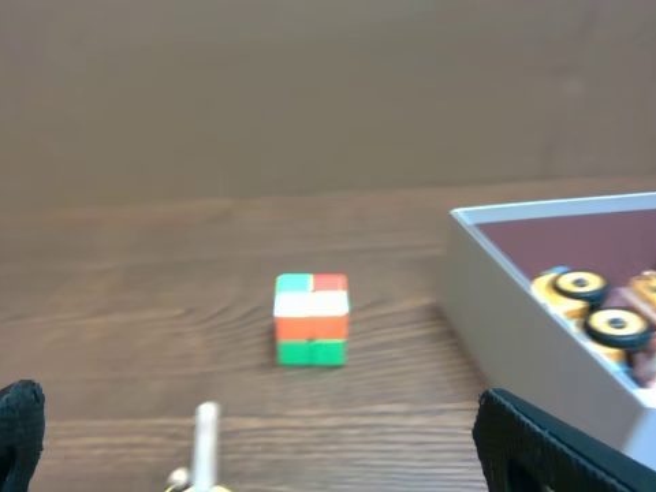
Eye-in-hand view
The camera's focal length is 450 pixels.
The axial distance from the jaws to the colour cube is 7.7 inches.
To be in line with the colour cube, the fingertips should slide 1.3 inches to the right.
